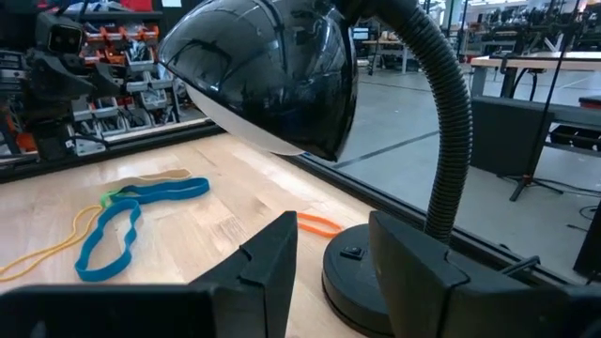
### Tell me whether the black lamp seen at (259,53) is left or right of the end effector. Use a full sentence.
To bring the tool in line with the black lamp seen at (259,53), nudge it left.

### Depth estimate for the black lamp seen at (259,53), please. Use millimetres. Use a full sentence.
The black lamp seen at (259,53) is at a depth of 163 mm.

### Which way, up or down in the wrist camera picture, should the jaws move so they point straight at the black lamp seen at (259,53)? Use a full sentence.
To aim directly at the black lamp seen at (259,53), the end effector must shift, in its own camera frame, up.

